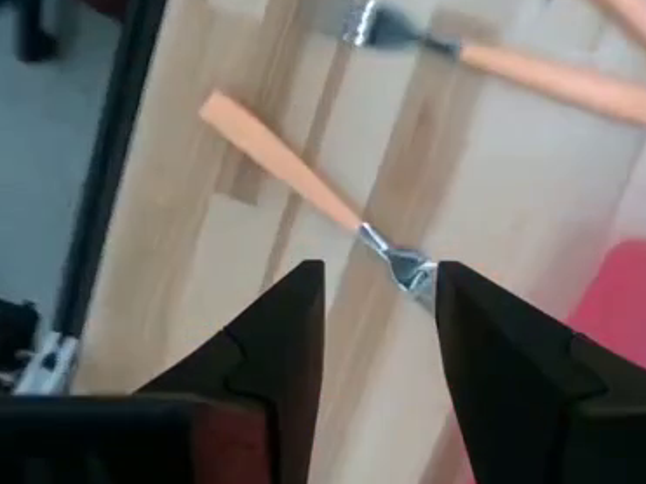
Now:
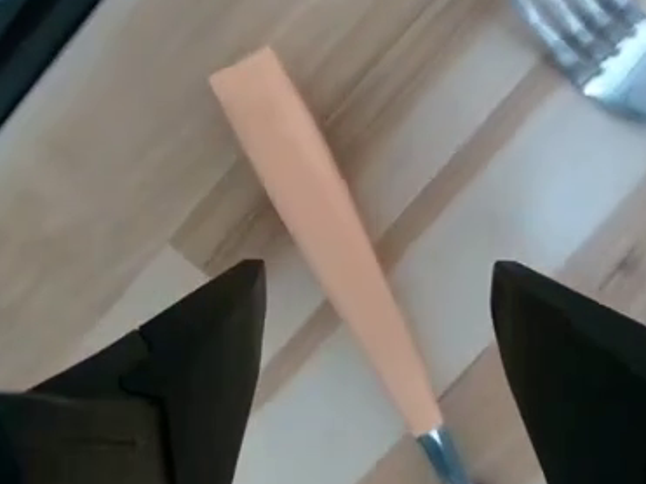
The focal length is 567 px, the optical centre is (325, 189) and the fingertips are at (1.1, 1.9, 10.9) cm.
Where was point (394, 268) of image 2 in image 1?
[316, 161]
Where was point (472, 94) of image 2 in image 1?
[316, 68]
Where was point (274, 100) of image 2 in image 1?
[226, 110]
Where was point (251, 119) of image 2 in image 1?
[221, 122]
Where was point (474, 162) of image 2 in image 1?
[330, 98]
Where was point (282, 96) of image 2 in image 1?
[229, 107]
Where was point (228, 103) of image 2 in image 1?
[212, 121]
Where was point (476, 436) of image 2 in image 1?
[390, 224]
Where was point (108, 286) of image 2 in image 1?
[195, 222]
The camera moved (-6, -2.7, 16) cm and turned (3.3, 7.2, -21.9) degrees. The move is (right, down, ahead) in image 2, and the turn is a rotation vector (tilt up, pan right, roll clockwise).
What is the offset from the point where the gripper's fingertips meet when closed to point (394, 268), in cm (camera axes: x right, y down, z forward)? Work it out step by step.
Match in image 1: (316, 161)
Lens distortion: small
Corrected for the turn = (316, 161) rotated by (-3.3, -7.2, 21.9) degrees = (251, 178)
Disparity in x = 251 - 394 = -143 px
Pixels from centre = 251 - 325 = -74 px
Depth = (focal length × move right - pixels from centre × move ahead) / disparity = (567 × (-6) - (-74) × 16) / (-143) = (-3402 - (-1184)) / (-143) = -2218 / (-143) = 15.5 cm
Right of the camera = (x - centre x) × depth / focal length = (394 - 325) × 15.5 / 567 = 1.9 cm
Down from the camera = (y - centre y) × depth / focal length = (268 - 189) × 15.5 / 567 = 2.2 cm
Offset = (right, down, depth) - fingertips = (1.9, 2.2, 15.5) - (1.1, 1.9, 10.9) = (0.8, 0.3, 4.6) cm
Would the fingertips close on that exact spot? no
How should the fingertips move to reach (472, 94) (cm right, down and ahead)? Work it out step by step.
Match in image 1: (316, 68)
Lens distortion: small
Corrected for the turn = (316, 68) rotated by (-3.3, -7.2, 21.9) degrees = (286, 92)
Disparity in x = 286 - 472 = -186 px
Pixels from centre = 286 - 325 = -39 px
Depth = (focal length × move right - pixels from centre × move ahead) / disparity = (567 × (-6) - (-39) × 16) / (-186) = (-3402 - (-624)) / (-186) = -2778 / (-186) = 14.9 cm
Right of the camera = (x - centre x) × depth / focal length = (472 - 325) × 14.9 / 567 = 3.9 cm
Down from the camera = (y - centre y) × depth / focal length = (94 - 189) × 14.9 / 567 = -2.5 cm
Offset = (right, down, depth) - fingertips = (3.9, -2.5, 14.9) - (1.1, 1.9, 10.9) = (2.8, -4.4, 4.0) cm
Would the fingertips close on that exact spot? no
